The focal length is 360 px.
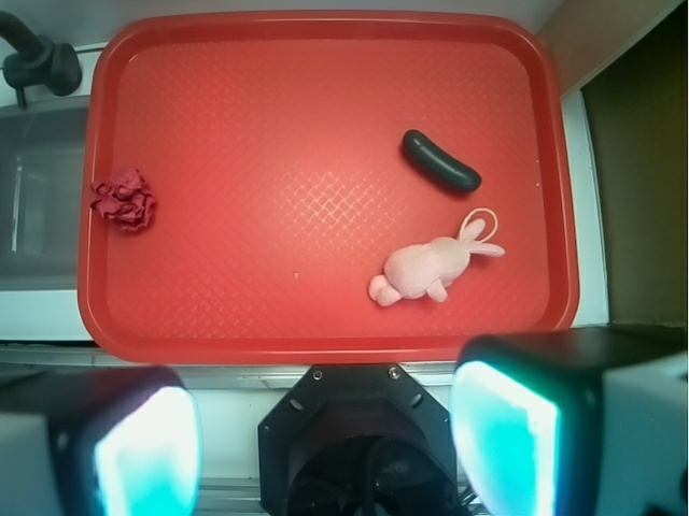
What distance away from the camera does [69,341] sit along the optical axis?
11.61 inches

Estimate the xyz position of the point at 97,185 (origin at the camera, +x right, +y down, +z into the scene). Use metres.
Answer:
(-0.185, -0.062, 0.276)

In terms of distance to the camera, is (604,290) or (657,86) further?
(604,290)

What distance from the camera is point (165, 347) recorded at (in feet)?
0.94

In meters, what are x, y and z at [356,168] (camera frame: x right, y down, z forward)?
(0.026, -0.082, 0.307)

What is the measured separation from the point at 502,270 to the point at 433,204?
8.2 centimetres

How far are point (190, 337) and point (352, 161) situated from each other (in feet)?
0.67

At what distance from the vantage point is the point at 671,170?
237mm

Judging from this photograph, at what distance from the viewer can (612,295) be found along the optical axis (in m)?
0.30

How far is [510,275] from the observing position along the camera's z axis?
0.989 ft

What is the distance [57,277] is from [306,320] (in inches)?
8.79

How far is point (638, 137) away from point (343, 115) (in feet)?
0.80

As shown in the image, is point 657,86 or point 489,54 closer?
point 657,86

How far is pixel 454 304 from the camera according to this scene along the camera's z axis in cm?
29.9

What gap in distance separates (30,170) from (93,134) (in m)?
0.08

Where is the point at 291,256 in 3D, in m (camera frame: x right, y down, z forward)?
(-0.030, -0.006, 0.300)

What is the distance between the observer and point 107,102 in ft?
1.00

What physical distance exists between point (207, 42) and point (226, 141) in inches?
3.98

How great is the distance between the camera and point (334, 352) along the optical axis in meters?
0.28

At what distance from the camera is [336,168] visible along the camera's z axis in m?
0.31
